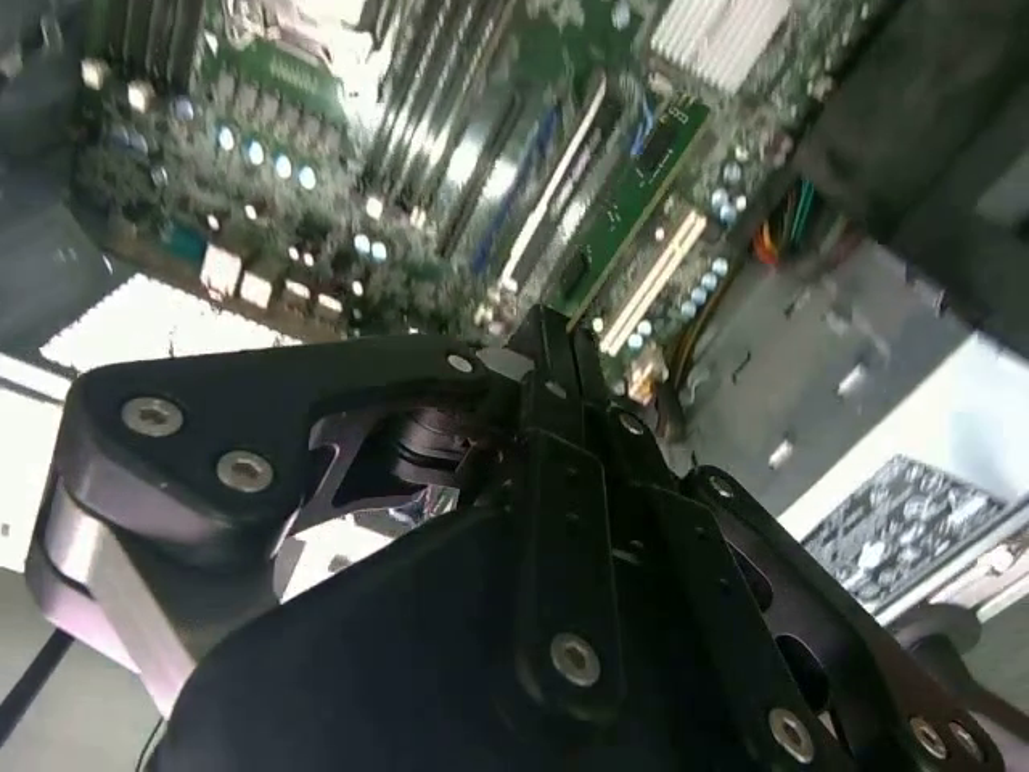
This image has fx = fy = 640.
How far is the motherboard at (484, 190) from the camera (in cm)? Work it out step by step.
Physical span ≈ 34.5 cm
Endpoints: (76, 190), (759, 190)
Span in pixels = 759 − 76 = 683 px
Depth = focal length × physical span ÷ span in pixels = 640 × 34.5 ÷ 683 = 32.3 cm
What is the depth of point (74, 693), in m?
1.538
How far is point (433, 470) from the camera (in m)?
0.110
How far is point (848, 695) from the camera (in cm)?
9.0
